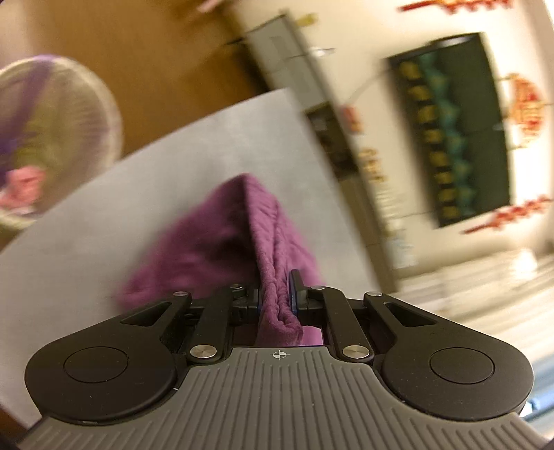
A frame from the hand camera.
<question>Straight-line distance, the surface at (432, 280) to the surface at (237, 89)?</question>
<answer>2.25 m</answer>
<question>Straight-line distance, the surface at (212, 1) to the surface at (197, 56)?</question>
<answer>0.60 m</answer>
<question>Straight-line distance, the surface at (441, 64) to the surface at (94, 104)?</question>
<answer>1.89 m</answer>
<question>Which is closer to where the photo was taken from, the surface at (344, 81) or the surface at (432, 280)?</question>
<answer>The surface at (344, 81)</answer>
